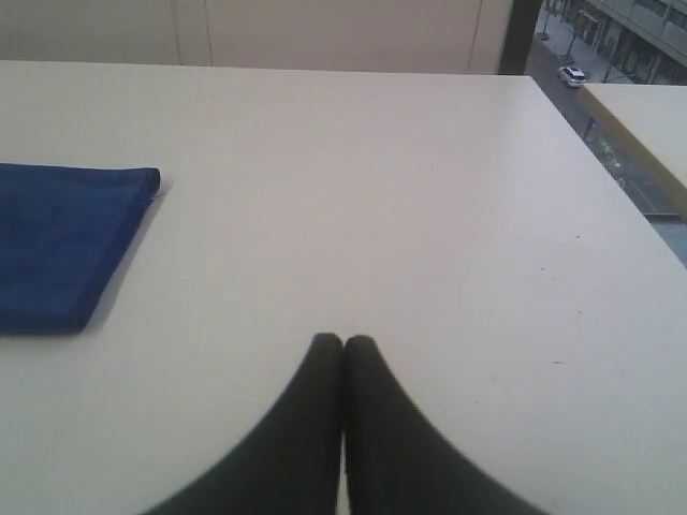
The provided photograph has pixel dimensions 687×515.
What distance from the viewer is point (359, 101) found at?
62.6cm

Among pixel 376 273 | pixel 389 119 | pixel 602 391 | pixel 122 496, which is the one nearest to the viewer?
pixel 122 496

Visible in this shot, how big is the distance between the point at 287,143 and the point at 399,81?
0.22m

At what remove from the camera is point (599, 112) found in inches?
25.56

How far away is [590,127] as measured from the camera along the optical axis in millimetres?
663

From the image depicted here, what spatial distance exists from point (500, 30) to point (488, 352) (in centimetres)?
66.8

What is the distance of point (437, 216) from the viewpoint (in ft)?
1.45

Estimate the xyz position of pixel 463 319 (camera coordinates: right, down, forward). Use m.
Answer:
(0.079, 0.056, 0.347)

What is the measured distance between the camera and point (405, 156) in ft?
1.72

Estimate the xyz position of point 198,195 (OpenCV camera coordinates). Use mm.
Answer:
(-124, -33, 456)

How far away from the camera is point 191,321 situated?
339mm

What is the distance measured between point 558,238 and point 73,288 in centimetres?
35.5

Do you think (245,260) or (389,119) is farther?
(389,119)

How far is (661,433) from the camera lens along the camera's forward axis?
0.28 m

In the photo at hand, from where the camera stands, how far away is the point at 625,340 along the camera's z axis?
1.103 ft

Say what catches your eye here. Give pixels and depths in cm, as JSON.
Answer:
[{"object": "blue towel", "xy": [59, 241], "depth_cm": 38.5}]

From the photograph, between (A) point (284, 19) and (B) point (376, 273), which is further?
(A) point (284, 19)

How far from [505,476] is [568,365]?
0.09 meters
